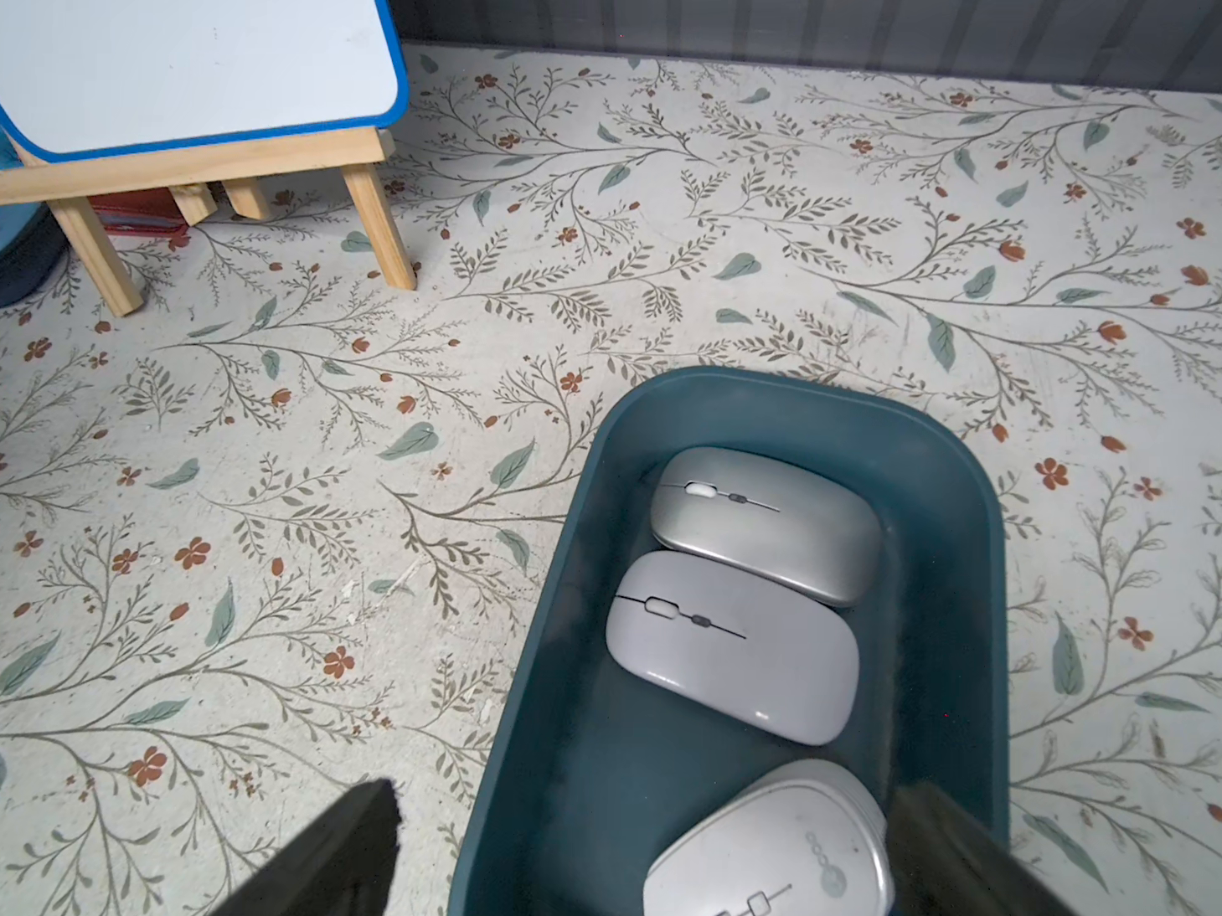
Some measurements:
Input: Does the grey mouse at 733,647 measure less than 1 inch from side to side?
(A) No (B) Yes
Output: A
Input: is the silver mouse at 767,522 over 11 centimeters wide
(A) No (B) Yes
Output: A
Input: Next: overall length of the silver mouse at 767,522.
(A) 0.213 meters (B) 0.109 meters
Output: B
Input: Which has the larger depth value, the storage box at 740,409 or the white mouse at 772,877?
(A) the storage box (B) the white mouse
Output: A
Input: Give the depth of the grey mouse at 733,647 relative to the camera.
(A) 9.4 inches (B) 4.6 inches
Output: A
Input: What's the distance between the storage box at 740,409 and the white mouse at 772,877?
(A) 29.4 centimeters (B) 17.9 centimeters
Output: B
